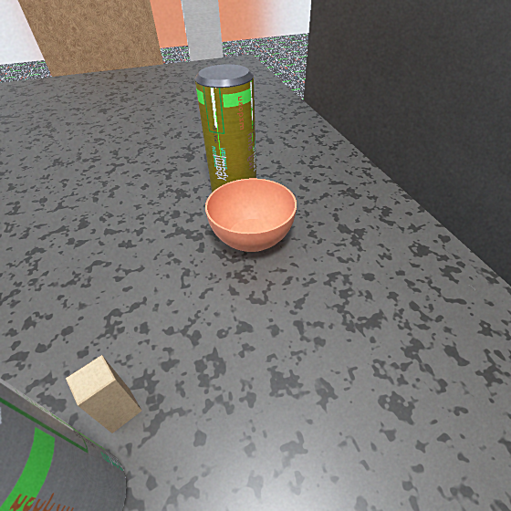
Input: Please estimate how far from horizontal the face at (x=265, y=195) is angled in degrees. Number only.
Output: 72
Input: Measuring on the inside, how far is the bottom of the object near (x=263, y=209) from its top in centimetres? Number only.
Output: 3.8
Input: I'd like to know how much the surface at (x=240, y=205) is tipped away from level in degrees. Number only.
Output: 58
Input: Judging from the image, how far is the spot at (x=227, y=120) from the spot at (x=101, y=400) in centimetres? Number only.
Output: 23.9
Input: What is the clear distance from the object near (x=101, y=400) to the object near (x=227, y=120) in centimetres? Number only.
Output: 21.0
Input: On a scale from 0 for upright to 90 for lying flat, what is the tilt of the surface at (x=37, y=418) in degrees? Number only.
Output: 0
